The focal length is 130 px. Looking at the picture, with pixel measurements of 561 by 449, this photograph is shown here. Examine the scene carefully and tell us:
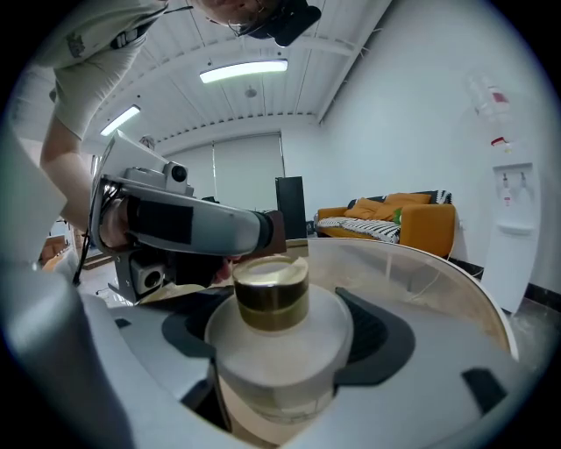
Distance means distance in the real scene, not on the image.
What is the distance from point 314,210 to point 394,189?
1.974 m

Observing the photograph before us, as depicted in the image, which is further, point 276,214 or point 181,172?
point 276,214

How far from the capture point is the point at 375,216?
1.331m

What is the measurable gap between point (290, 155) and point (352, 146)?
1.546 meters

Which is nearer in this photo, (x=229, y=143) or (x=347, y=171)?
(x=347, y=171)

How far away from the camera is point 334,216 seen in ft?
7.462

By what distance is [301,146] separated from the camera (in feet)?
9.989

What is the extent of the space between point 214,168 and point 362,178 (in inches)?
137.26

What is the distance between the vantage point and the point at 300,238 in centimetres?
211.4

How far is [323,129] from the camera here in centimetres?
294.0

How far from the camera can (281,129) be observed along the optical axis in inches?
116.52

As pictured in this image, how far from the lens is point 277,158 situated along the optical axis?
3256 millimetres

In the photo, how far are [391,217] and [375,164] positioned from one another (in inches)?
38.21

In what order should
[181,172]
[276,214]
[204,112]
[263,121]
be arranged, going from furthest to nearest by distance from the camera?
[263,121], [204,112], [276,214], [181,172]

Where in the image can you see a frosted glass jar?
[273,307]

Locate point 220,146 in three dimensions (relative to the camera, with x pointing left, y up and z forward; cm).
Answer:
(171.4, 213.8, 312.6)

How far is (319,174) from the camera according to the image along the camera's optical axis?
10.227ft

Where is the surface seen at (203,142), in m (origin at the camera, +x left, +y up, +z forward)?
(2.178, 2.241, 2.984)
